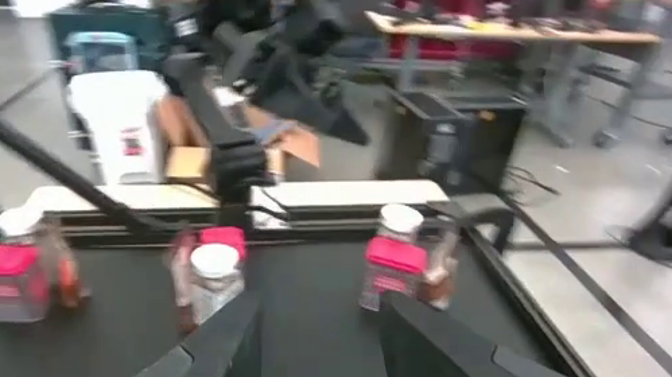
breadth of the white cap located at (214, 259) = 4.8 centimetres
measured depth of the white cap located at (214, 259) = 46.5 centimetres
